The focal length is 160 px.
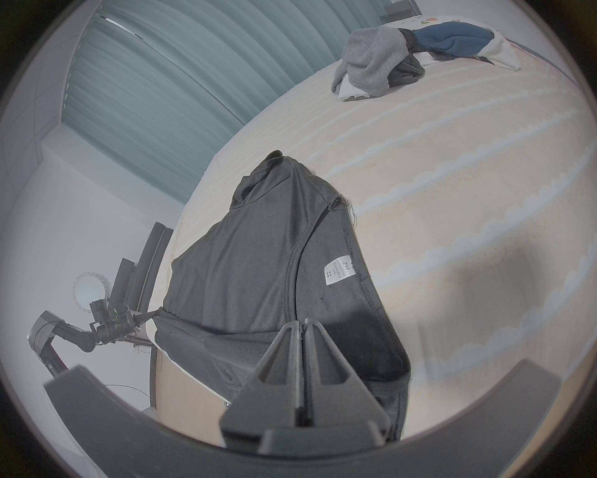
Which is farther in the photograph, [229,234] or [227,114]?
[227,114]

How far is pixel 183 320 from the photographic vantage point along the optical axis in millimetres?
273

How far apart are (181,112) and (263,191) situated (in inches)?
71.42

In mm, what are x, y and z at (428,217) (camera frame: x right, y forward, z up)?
(114, 117, 19)

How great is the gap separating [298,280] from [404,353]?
0.117 meters

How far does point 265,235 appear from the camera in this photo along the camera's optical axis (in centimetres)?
23.7

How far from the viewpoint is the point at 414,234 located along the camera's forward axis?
120 mm

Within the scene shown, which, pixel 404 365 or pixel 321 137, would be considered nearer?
pixel 404 365

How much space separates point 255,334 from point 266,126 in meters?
0.727

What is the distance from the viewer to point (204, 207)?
0.585 metres

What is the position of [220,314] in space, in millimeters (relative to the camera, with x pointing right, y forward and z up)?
(-118, 216, -113)

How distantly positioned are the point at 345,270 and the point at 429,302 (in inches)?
2.94

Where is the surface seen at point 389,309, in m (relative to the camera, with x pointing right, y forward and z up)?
(0.070, 0.109, -0.054)

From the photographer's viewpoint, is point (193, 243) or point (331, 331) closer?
point (331, 331)

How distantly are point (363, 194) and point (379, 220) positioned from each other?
39 mm

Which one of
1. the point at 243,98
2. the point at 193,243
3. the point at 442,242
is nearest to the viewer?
the point at 442,242

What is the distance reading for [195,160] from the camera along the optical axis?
163.6 centimetres

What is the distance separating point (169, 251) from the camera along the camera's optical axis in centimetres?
70.4

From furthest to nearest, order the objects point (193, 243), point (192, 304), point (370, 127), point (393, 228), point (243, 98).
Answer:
point (243, 98)
point (193, 243)
point (192, 304)
point (370, 127)
point (393, 228)

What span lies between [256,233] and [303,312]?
0.149 meters

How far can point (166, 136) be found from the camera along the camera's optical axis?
4.301ft

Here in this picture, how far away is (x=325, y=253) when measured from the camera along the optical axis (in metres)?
0.164

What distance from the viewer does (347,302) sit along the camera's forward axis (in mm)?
129
